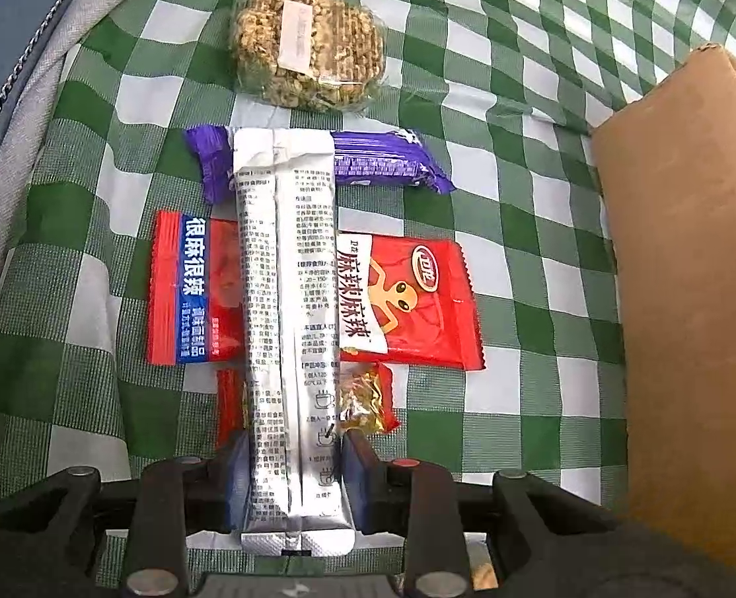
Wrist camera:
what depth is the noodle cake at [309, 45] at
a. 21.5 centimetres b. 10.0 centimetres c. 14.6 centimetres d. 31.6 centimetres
a
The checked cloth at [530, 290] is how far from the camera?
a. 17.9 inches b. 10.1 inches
b
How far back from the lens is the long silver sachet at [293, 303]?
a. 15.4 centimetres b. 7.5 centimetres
a
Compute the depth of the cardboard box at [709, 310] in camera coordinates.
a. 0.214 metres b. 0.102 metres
a
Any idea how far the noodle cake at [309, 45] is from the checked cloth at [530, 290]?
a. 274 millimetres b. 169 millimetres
b
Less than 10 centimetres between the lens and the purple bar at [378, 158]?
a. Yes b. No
b
